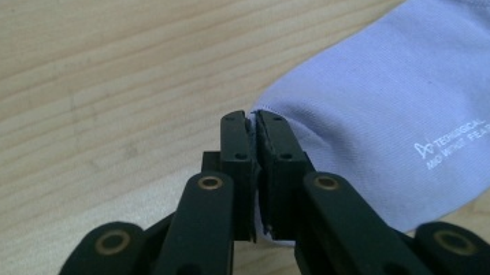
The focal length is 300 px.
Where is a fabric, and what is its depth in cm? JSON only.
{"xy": [392, 104], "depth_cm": 11.2}
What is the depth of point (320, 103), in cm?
10.8
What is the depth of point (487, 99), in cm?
11.1
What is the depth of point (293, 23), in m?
0.15
